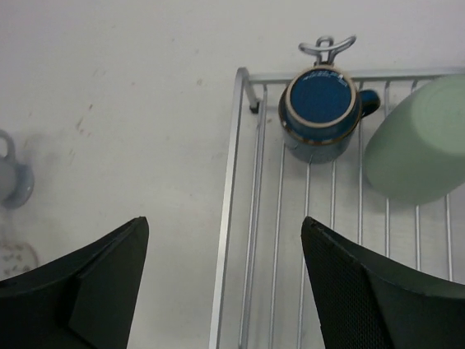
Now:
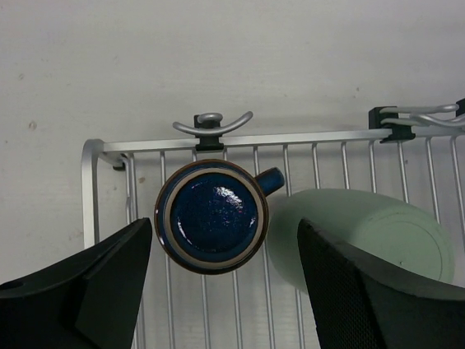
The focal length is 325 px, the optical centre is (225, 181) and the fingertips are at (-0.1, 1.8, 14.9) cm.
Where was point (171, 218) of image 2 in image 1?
[290, 96]
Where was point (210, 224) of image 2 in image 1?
[315, 100]
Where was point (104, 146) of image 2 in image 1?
[250, 76]
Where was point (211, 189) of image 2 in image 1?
[319, 79]
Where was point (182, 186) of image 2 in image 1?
[298, 77]
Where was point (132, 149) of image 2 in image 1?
[268, 79]
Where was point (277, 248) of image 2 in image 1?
[372, 163]
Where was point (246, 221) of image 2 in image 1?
[342, 100]
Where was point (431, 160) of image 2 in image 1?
out of view
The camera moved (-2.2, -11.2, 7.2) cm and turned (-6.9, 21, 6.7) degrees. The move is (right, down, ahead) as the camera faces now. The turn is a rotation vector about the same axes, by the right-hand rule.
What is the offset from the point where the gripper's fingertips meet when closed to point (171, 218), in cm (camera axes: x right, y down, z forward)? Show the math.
Match in image 1: (290, 96)
Lens distortion: small
With the camera's turn undone = (290, 96) rotated by (6.9, -21, -6.7) degrees = (157, 52)
Parallax in y = 52 − 218 = -166 px
Pixels from centre = 52 − 181 = -129 px
Depth = (focal length × move down − pixels from centre × move ahead) / parallax = (325 × (-11.2) − (-129) × 7.2) / (-166) = (-3640 − (-928.8)) / (-166) = -2711.2 / (-166) = 16.3 cm
Right of the camera = (x − centre x) × depth / focal length = (171 − 225) × 16.3 / 325 = -2.7 cm
Down from the camera = (y − centre y) × depth / focal length = (218 − 181) × 16.3 / 325 = 1.9 cm
Offset = (right, down, depth) − fingertips = (-2.7, 1.9, 16.3) − (-0.1, 1.8, 14.9) = (-2.6, 0.1, 1.4) cm
Is that point where the fingertips would close? maybe
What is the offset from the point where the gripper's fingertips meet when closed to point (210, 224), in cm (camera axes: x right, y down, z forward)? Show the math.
Match in image 1: (315, 100)
Lens distortion: small
With the camera's turn undone = (315, 100) rotated by (6.9, -21, -6.7) degrees = (182, 56)
Parallax in y = 56 − 224 = -168 px
Pixels from centre = 56 − 181 = -125 px
Depth = (focal length × move down − pixels from centre × move ahead) / parallax = (325 × (-11.2) − (-125) × 7.2) / (-168) = (-3640 − (-900)) / (-168) = -2740 / (-168) = 16.3 cm
Right of the camera = (x − centre x) × depth / focal length = (210 − 225) × 16.3 / 325 = -0.8 cm
Down from the camera = (y − centre y) × depth / focal length = (224 − 181) × 16.3 / 325 = 2.2 cm
Offset = (right, down, depth) − fingertips = (-0.8, 2.2, 16.3) − (-0.1, 1.8, 14.9) = (-0.7, 0.4, 1.4) cm
Is that point where the fingertips would close? maybe
